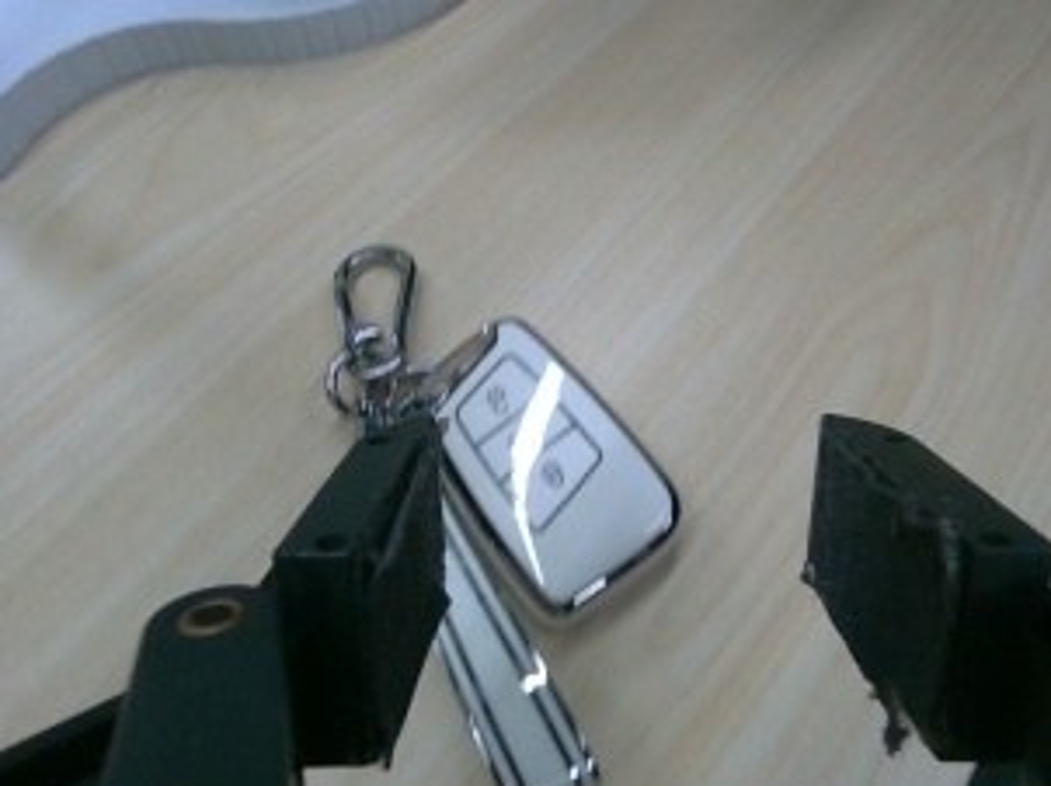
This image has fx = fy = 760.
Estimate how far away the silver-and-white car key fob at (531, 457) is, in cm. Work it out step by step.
Actual span ≈ 5.6 cm
Endpoints: (468, 378), (626, 576)
Span in pixels = √((626 - 468)² + (576 - 378)²) = 253 px
Distance = focal length × actual span / span in pixels = 760 × 5.6 / 253 = 16.8 cm
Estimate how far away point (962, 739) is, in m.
0.07
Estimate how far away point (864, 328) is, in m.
0.20
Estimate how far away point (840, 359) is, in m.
0.20
